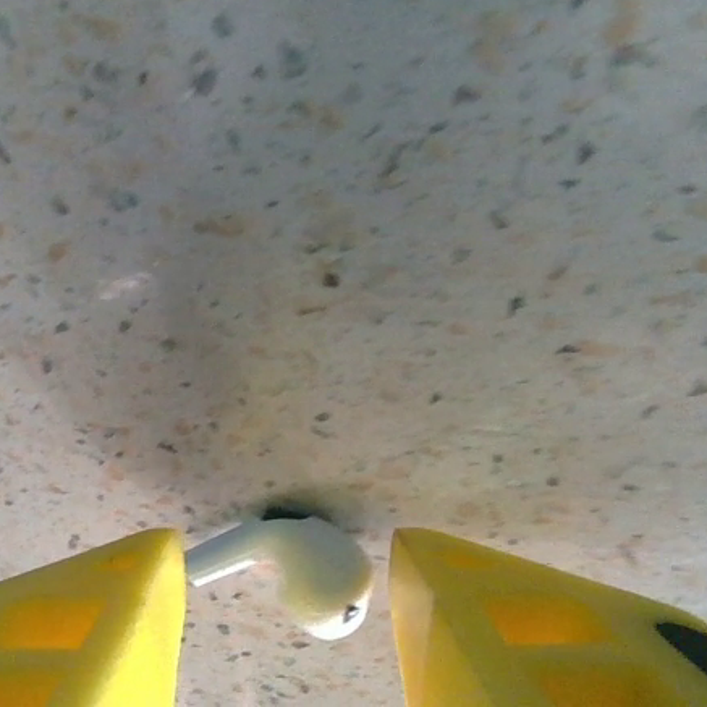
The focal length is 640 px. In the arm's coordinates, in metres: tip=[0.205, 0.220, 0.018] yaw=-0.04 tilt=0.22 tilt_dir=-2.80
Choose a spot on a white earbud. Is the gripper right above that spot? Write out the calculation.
White earbud: pixel (327, 570)
Spot straight below the gripper: (289, 549)
Offset right in the picture ≈ 0.006 m
Offset up in the picture ≈ -0.002 m
Picture right, in the arm's axes = (cos(yaw), sin(yaw)) = (cos(-0.04), sin(-0.04)) = (0.999, -0.040)
Picture up, in the arm's axes = (-sin(yaw), cos(yaw)) = (0.040, 0.999)
Move = offset right × picture right + offset up × picture up = 0.006 × (0.999, -0.040) + (-0.002) × (0.040, 0.999) = (0.006, -0.002) m
Target = tip + move = (0.205, 0.220) + (0.006, -0.002) = (0.211, 0.218) m
Length of the move = √(0.006² + (-0.002)²) = 0.006 m
Lined up (within 0.02 m)? 0.006 < 0.02, so yes
